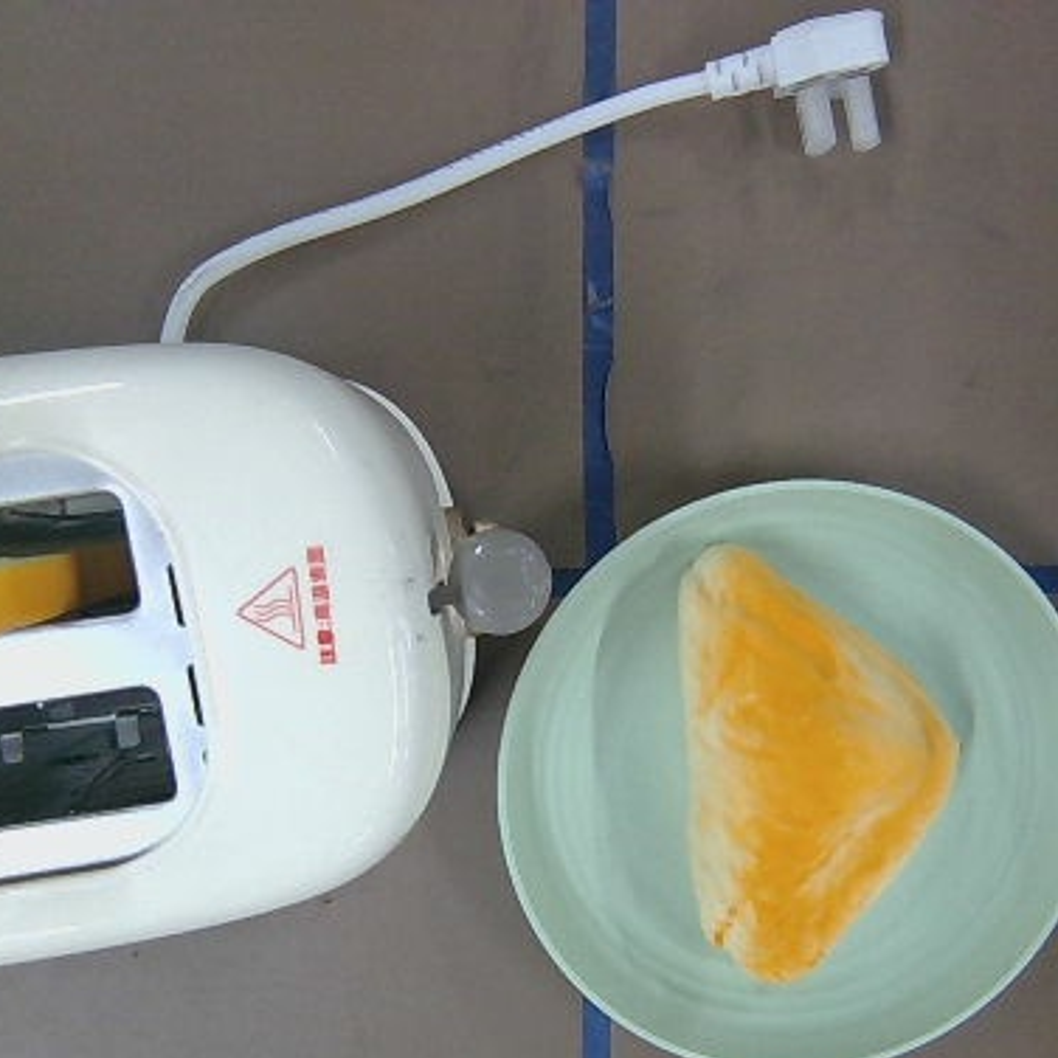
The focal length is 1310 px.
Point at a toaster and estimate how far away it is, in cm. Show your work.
Position in the image: (68, 648)
Opposite edges: (56, 351), (126, 941)
Size in the image = sqrt((126 - 56)^2 + (941 - 351)^2) = 594 px
True size ≈ 12.7 cm
Distance from the camera = focal length * true size / size in the image = 1310 * 12.7 / 594 = 28.0 cm
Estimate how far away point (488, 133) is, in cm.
41.4
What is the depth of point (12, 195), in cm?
40.9
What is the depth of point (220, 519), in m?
0.271
